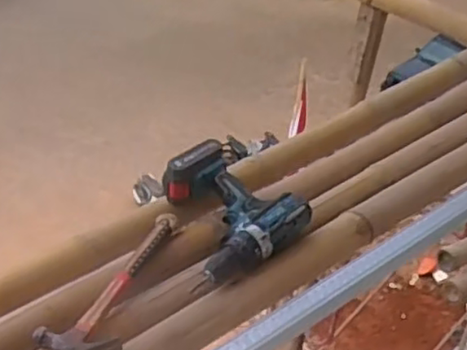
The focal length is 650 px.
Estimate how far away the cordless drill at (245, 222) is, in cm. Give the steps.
Endpoints: (203, 142), (267, 262)
Physical size: about 19.7 cm
Size in pixels = sqrt((267 - 203)^2 + (262 - 142)^2) = 136 px
Distance = focal length * physical size / size in pixels = 650 * 19.7 / 136 = 94.2 cm
